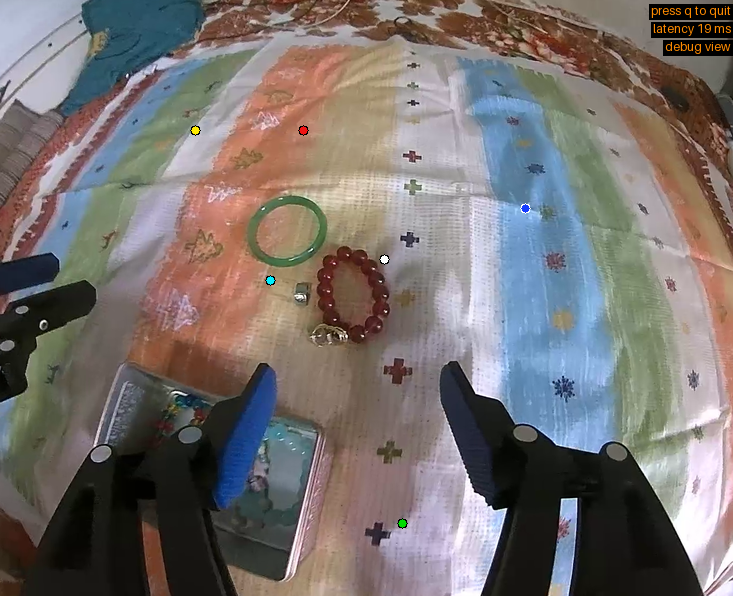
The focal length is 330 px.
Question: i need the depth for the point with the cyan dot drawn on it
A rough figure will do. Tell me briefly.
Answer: It's about 27 centimeters away.

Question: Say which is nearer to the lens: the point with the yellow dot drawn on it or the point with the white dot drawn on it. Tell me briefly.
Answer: The point with the white dot drawn on it is closest.

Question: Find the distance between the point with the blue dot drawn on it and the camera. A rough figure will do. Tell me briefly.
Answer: The point with the blue dot drawn on it sits about 29 centimeters away.

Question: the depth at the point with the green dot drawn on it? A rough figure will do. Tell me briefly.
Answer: About 17 centimeters from the camera.

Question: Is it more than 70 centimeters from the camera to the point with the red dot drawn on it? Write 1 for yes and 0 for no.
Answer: 0

